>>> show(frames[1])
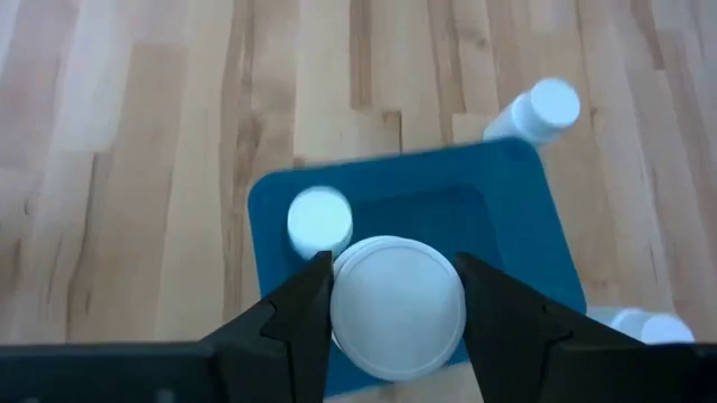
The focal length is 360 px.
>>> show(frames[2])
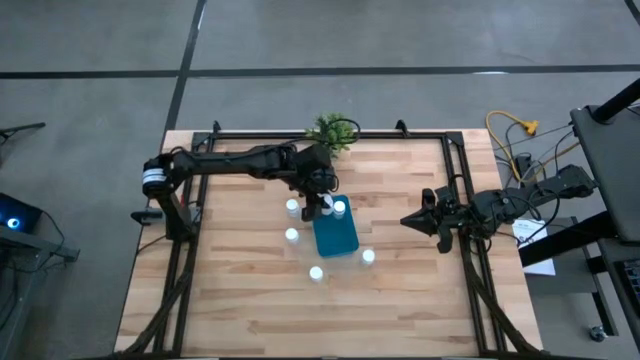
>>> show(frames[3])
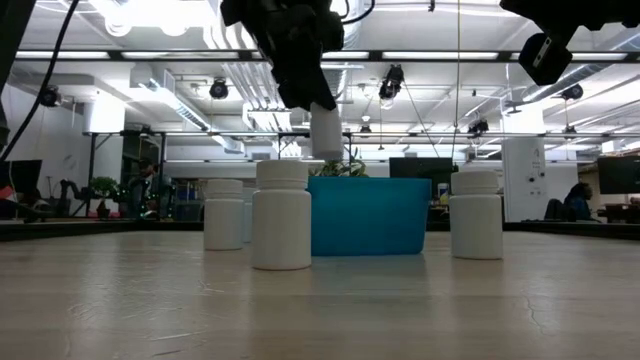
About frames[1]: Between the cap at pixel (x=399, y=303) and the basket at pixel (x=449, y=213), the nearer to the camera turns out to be the cap.
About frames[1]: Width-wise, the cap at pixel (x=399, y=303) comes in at 34mm.
